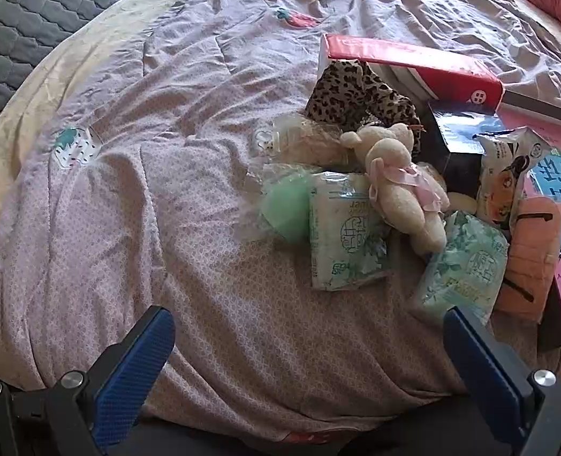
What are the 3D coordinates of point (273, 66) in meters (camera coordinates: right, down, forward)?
(-0.012, -0.196, 0.367)

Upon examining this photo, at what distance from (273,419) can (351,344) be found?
2.85 inches

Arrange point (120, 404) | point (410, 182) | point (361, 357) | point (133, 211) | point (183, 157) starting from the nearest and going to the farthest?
1. point (120, 404)
2. point (410, 182)
3. point (361, 357)
4. point (133, 211)
5. point (183, 157)

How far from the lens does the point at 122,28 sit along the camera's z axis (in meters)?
0.438

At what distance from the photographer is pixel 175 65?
361mm

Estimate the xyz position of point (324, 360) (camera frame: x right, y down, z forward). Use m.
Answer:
(0.027, 0.084, 0.195)

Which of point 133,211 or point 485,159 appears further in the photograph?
point 133,211

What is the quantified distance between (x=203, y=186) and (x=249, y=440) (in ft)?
0.652

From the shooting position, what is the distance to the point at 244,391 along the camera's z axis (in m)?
0.193

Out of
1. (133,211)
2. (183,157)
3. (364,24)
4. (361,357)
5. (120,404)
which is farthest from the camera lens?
(364,24)

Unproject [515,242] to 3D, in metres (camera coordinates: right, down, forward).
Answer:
(0.171, 0.012, 0.196)

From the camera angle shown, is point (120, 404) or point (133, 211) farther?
point (133, 211)

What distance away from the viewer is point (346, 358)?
0.194 metres

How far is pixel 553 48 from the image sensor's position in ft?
1.583

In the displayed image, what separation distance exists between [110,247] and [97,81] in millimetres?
244

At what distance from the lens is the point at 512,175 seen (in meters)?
0.198

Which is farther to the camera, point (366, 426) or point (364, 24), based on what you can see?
point (364, 24)

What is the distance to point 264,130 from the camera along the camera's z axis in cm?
29.5

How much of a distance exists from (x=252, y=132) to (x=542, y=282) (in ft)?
0.902

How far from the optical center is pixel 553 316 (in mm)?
178

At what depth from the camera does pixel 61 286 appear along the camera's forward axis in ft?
0.701

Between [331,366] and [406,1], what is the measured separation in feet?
2.097

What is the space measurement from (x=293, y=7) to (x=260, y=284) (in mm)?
481
